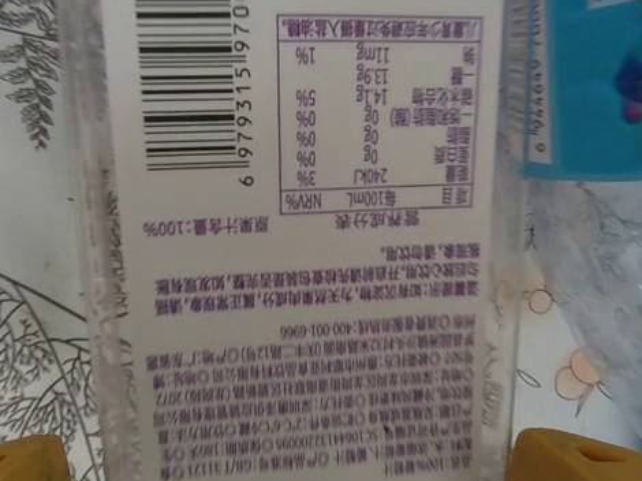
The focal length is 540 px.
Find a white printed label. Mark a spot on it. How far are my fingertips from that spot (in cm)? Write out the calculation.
Where the fingertips would meet: pixel (289, 458), depth: about 9.3 cm
White printed label: pixel (303, 74), depth: about 6.9 cm
Forward = object depth - fingertip depth = 6.9 - 9.3 = -2.4 cm
Right of the fingertips: about 0.1 cm
Down from the fingertips: about -5.9 cm
Distance = sqrt(forward^2 + right^2 + down^2) = sqrt((-2.4)^2 + 0.1^2 + (-5.9)^2) = 6.4 cm
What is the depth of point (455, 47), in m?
0.071
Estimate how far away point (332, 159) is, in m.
0.072
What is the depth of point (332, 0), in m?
0.068
